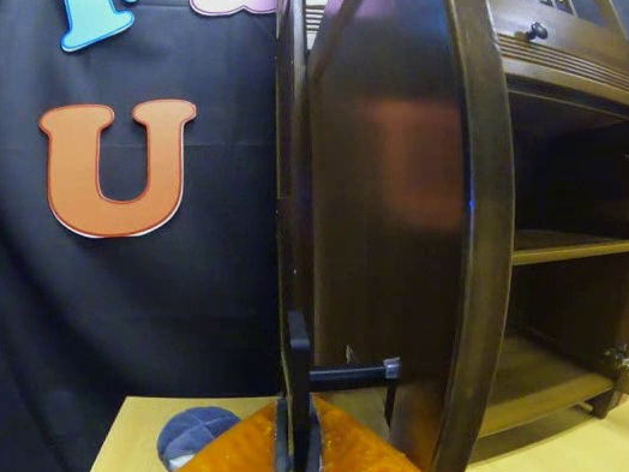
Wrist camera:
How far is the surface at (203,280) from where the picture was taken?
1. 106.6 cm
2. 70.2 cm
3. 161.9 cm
2

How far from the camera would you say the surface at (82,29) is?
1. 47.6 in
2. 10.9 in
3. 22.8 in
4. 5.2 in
3

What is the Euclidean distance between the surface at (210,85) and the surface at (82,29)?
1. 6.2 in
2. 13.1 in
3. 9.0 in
2

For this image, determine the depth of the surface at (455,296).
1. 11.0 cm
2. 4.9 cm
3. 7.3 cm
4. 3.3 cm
1

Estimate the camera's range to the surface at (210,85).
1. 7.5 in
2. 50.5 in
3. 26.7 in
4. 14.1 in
3

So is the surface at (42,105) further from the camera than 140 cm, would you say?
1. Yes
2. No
2

